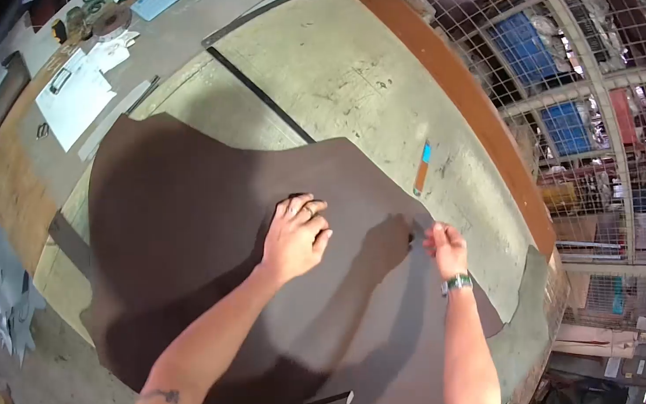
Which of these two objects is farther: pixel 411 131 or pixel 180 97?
pixel 411 131

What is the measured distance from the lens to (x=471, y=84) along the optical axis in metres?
0.797

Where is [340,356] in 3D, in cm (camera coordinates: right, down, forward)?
(2.9, 31.5, 48.8)

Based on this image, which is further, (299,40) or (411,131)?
(411,131)

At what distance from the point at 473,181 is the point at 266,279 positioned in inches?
25.32

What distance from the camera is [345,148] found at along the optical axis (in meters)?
0.548

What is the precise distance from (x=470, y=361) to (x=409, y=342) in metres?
0.281

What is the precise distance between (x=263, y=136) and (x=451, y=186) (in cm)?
49.7

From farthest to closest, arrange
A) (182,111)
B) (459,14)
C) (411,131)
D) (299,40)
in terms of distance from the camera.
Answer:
1. (459,14)
2. (411,131)
3. (299,40)
4. (182,111)

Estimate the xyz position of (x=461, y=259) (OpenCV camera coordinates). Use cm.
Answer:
(25.0, 10.2, 43.6)

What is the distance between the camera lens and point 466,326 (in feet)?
1.155

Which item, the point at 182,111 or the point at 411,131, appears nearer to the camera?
the point at 182,111

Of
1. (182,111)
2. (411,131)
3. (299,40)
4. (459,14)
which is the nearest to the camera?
(182,111)

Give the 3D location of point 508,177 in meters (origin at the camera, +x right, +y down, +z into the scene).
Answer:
(0.708, -0.117, 0.865)

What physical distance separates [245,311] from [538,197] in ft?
4.155

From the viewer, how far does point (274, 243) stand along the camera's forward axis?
0.433 metres

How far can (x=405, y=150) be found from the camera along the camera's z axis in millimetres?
621

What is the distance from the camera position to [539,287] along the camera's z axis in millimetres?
888

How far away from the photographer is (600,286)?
100.3 cm

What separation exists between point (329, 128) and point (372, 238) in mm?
242

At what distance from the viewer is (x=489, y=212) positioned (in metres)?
0.735

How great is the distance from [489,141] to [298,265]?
0.825 metres

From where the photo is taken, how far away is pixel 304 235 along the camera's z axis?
1.392ft
